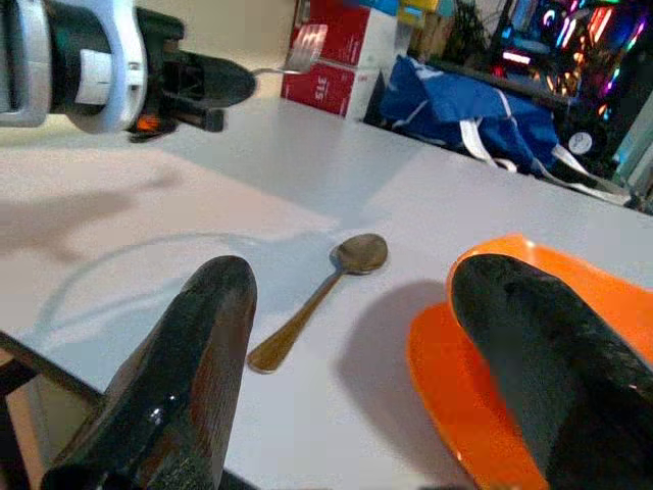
### From the camera, how far is the point at <100, 332>?
A) 427 mm
B) 232 mm
B

### From the camera, how far is the point at <160, 351>?
A) 93 mm
B) 64 mm
B

### From the camera, how far is the point at <396, 208>?
A) 468 mm
B) 999 mm
C) 220 mm
A

### From the camera, how far is the point at <537, 126>?
A) 814 mm
B) 323 mm
C) 512 mm
A

